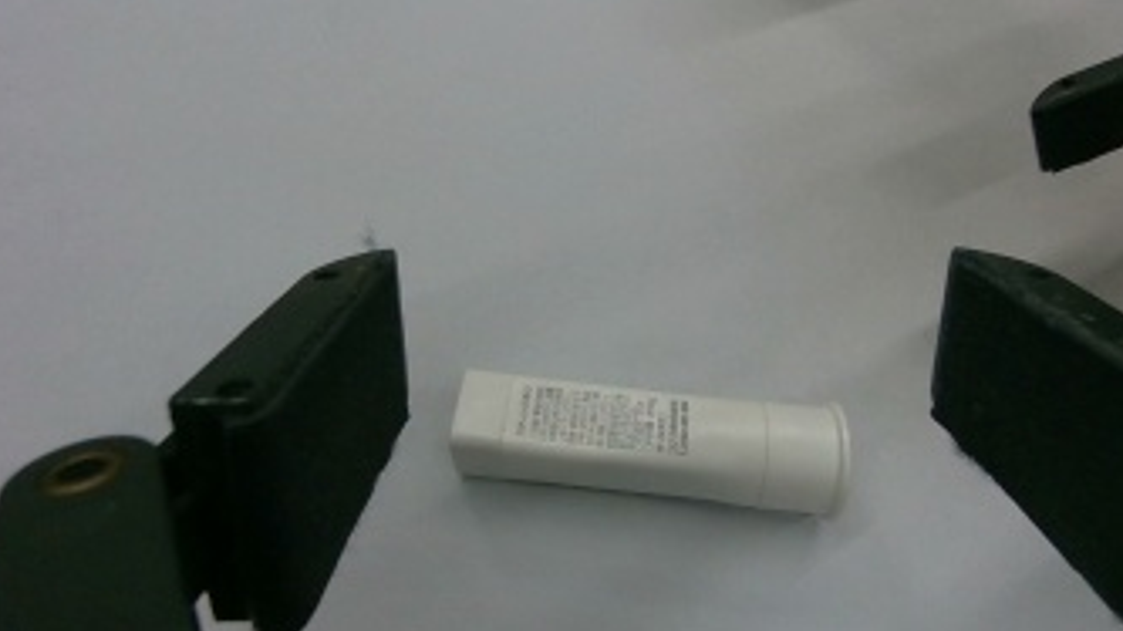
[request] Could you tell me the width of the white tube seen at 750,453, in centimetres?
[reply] About 2.2 cm.
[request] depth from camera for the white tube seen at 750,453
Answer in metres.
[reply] Around 0.161 m.
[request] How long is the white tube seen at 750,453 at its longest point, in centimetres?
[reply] Roughly 8.8 cm.
